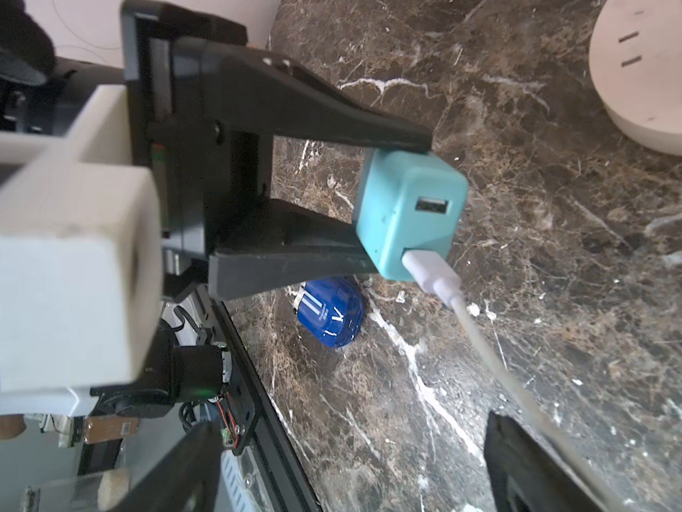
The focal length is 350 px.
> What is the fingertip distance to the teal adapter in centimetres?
approx 7.0 centimeters
